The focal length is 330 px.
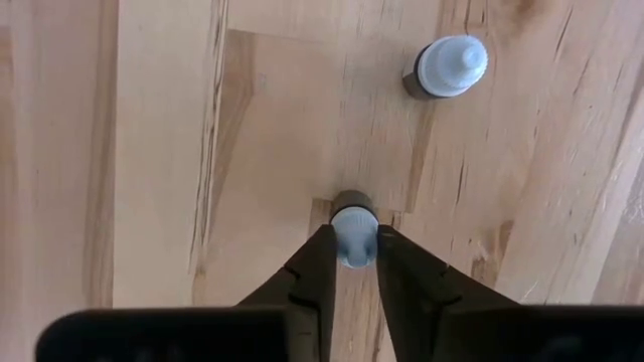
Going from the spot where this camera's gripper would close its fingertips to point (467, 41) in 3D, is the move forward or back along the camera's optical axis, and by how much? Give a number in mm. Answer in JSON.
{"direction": "back", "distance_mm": 22}

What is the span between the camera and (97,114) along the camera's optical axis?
139 millimetres

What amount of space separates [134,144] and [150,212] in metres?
0.031

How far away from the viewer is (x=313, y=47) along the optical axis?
131 mm

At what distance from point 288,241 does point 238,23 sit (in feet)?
0.308

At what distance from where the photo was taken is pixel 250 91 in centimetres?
13.5

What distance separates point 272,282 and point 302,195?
0.078 meters

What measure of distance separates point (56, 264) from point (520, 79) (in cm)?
22.4

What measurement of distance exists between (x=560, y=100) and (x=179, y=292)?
0.619 ft

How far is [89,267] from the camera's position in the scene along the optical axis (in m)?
0.154

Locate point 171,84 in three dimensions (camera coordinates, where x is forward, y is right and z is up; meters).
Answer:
(0.136, -0.065, 0.041)

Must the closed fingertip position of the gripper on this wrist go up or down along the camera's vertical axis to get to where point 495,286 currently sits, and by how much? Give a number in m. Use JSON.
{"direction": "down", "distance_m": 0.029}

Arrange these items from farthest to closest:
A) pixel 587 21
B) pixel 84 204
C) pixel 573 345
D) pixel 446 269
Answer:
pixel 84 204, pixel 587 21, pixel 446 269, pixel 573 345

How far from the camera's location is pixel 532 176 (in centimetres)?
13.9

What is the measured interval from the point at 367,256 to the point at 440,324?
0.053 m

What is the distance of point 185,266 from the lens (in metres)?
0.152

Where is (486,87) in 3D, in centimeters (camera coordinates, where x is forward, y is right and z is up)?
(13.2, 6.5, 3.9)

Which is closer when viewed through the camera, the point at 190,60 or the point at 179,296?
the point at 190,60

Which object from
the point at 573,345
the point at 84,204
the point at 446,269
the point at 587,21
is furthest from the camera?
the point at 84,204

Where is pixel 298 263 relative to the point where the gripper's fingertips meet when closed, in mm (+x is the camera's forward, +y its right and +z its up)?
(-34, -17, 0)

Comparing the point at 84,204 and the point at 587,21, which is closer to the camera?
the point at 587,21

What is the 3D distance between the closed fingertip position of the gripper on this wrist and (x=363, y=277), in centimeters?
4.9

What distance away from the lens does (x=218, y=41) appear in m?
0.132

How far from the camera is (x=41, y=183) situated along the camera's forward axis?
0.146 metres

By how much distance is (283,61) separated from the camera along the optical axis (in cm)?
13.2

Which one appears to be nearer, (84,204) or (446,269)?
(446,269)

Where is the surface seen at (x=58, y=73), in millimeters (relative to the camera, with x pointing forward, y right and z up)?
(137, -114, 46)
